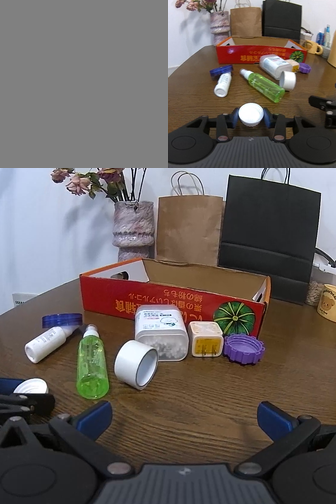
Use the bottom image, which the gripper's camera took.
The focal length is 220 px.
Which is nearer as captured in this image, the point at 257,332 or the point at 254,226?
the point at 257,332

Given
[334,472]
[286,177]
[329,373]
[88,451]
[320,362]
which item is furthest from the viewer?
[286,177]

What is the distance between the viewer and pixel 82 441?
0.068m

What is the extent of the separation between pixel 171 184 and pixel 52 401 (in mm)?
676

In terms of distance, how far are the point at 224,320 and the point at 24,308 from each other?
1.449 ft

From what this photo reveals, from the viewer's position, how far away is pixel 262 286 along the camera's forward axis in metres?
0.450

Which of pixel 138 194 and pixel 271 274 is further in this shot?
pixel 138 194

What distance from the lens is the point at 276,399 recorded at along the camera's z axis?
8.42 inches

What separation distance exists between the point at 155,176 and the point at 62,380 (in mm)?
705

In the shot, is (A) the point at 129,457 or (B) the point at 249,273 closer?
(A) the point at 129,457

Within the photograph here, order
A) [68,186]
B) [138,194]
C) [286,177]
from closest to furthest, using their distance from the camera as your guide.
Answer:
[286,177] < [68,186] < [138,194]

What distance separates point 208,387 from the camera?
9.13 inches

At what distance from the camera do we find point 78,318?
31.4cm

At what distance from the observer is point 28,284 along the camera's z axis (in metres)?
1.028

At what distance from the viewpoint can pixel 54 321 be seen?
293mm

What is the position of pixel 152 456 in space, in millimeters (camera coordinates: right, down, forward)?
(-13, 94, 156)

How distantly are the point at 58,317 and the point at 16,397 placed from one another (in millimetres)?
178

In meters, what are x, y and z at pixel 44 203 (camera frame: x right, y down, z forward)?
(-0.589, -0.623, 0.788)

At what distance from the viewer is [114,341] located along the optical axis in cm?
31.5

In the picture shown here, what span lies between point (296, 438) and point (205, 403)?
149 mm

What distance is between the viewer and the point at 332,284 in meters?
0.478

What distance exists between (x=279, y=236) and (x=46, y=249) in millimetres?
967

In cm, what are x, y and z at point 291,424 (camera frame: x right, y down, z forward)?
(5.6, 4.0, 8.4)
